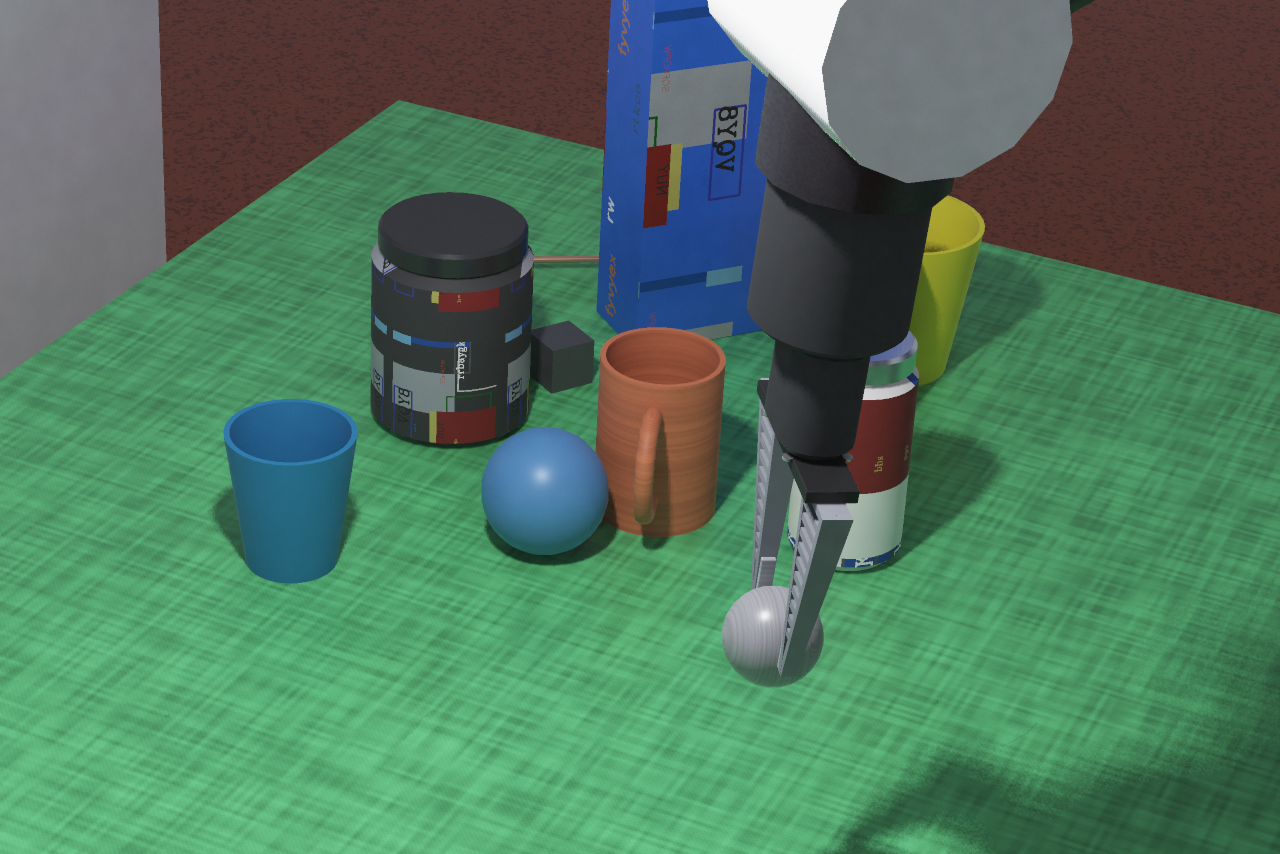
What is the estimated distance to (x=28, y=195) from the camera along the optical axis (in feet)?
6.797

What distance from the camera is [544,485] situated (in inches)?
60.96

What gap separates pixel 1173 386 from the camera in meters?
1.786

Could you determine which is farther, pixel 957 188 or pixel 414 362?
pixel 957 188

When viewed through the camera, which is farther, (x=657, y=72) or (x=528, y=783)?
(x=657, y=72)

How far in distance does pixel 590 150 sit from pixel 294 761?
2.343ft

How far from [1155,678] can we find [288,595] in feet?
1.442

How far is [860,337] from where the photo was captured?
1.165 m

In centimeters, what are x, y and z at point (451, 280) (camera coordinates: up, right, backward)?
(7.9, -10.1, -162.9)

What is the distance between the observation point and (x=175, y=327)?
178.9 cm

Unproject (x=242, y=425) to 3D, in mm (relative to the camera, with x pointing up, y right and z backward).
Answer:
(1, -203, -1552)

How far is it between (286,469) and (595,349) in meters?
0.325

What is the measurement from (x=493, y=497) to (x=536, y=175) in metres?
0.480

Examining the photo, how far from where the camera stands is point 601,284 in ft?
5.960

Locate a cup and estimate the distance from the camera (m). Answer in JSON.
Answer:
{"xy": [291, 485], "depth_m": 1.516}

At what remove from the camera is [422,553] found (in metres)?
1.585

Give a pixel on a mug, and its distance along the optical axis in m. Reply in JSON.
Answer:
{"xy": [660, 429], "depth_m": 1.578}

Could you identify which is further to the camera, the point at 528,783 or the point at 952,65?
the point at 528,783

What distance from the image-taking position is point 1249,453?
1.721 m
